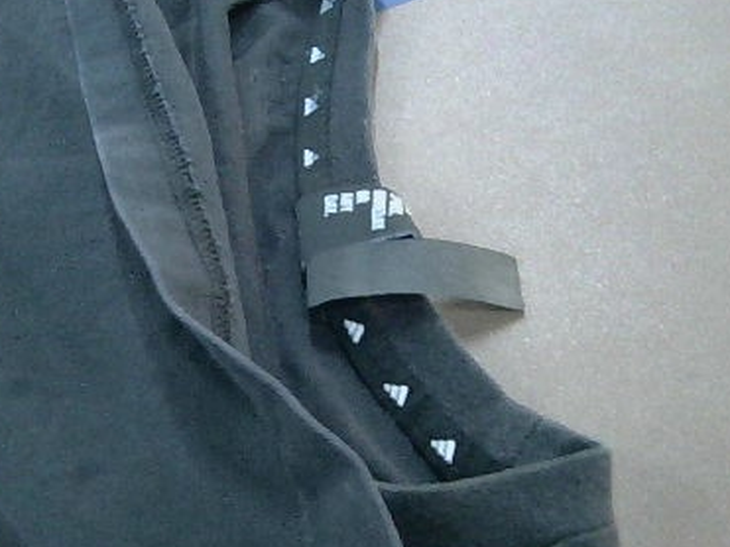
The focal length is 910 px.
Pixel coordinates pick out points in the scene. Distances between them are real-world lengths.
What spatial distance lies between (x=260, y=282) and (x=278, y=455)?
0.166 ft

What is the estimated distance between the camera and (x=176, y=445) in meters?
0.214

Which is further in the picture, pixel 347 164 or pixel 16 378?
pixel 347 164

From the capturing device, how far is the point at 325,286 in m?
0.227

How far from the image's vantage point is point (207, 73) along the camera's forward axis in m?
0.277

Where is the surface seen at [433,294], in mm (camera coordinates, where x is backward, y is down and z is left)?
(-222, 5, -17)

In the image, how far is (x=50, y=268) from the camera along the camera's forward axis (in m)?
0.248

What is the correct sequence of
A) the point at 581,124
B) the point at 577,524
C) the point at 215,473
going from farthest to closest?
the point at 581,124
the point at 215,473
the point at 577,524

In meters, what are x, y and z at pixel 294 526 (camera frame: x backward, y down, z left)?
(-0.197, 0.055, 0.016)

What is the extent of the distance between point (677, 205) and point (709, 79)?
0.043 meters

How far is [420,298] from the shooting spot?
0.223 meters

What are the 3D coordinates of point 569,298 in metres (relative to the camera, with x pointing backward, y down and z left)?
(-0.223, 0.006, -0.049)

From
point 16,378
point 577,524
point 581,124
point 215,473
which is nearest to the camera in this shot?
point 577,524

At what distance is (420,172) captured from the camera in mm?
252

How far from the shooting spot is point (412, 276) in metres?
0.223

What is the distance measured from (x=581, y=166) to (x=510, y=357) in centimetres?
5.9

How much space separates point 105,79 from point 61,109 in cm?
1.7

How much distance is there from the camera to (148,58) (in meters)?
0.277

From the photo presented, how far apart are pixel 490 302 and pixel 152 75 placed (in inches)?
4.93

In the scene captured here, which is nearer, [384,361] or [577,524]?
[577,524]

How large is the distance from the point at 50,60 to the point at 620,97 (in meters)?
0.178

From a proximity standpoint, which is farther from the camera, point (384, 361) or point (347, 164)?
point (347, 164)

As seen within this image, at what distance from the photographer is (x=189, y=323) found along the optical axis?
222 mm
